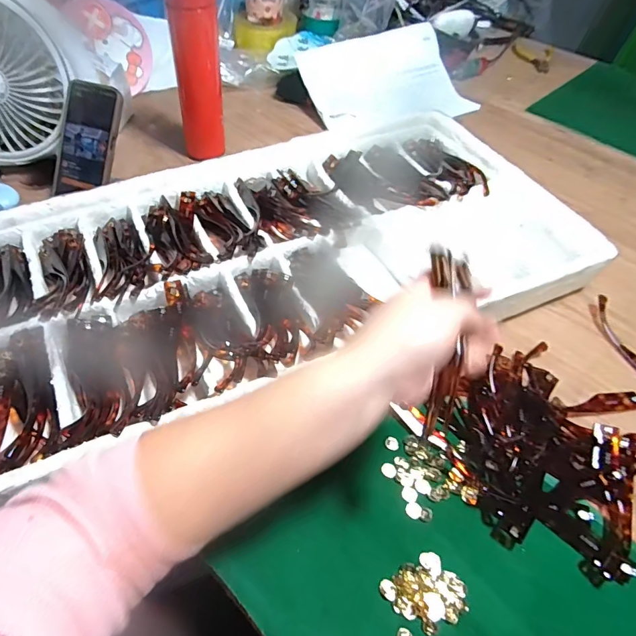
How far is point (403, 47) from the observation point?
2.864 feet

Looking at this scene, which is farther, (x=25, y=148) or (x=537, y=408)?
(x=25, y=148)

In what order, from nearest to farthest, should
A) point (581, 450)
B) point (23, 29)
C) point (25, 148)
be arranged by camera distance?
point (581, 450) < point (23, 29) < point (25, 148)

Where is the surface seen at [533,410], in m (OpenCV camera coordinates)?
(0.207, 0.096, 0.437)

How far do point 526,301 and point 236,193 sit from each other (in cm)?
38.3

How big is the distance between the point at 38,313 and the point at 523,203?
1.995ft

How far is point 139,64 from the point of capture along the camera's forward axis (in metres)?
0.791

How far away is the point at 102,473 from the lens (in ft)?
0.742

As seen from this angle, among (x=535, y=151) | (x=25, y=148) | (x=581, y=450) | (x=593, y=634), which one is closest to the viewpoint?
(x=593, y=634)

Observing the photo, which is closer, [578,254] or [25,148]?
[578,254]

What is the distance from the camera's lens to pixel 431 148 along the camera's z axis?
0.674m

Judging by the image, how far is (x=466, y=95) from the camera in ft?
2.909

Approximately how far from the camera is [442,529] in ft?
1.198

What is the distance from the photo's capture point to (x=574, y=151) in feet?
2.696

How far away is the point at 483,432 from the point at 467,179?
0.366m

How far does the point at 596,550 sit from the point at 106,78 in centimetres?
84.1

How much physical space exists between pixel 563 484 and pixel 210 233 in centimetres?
47.5

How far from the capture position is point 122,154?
2.239 feet

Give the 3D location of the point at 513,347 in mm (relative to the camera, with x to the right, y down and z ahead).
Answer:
(212, 39, 502)

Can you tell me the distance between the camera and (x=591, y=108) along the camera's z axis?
2.977ft

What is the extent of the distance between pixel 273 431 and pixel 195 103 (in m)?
0.569

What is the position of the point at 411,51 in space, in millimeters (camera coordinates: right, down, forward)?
(161, -492, 875)

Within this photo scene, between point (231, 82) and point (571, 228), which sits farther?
point (231, 82)
